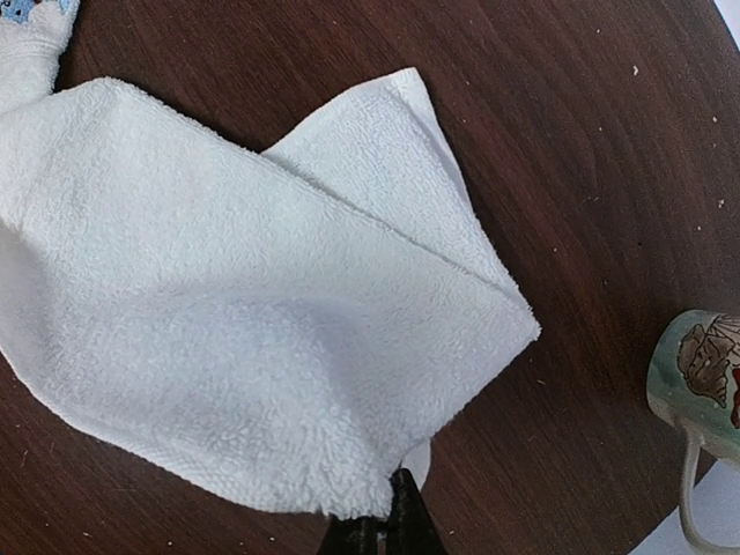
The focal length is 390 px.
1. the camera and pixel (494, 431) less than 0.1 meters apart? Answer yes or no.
No.
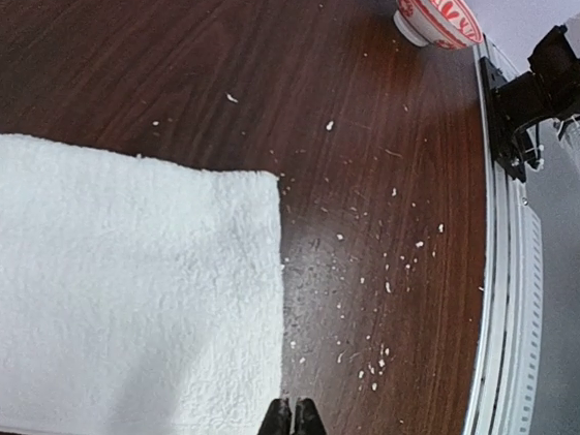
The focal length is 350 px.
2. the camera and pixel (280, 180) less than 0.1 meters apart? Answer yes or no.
No.
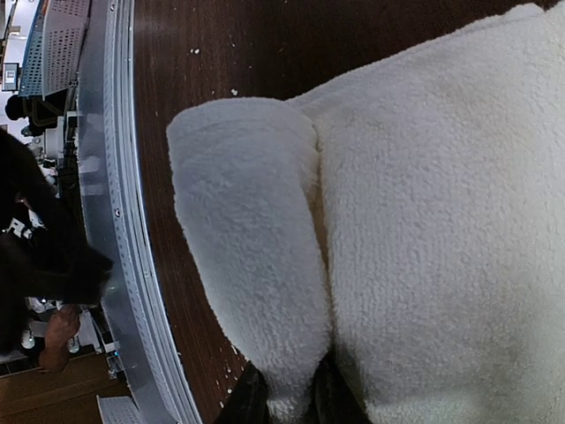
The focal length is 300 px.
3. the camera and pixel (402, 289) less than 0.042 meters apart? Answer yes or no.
No.
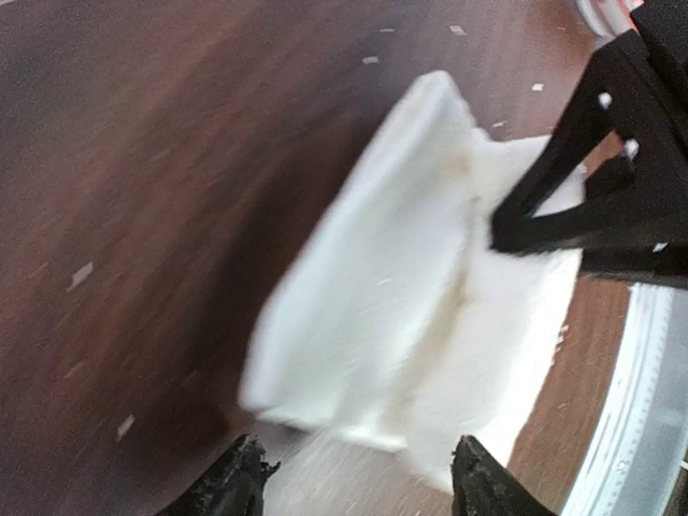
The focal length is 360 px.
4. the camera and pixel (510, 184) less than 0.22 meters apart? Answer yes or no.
Yes.
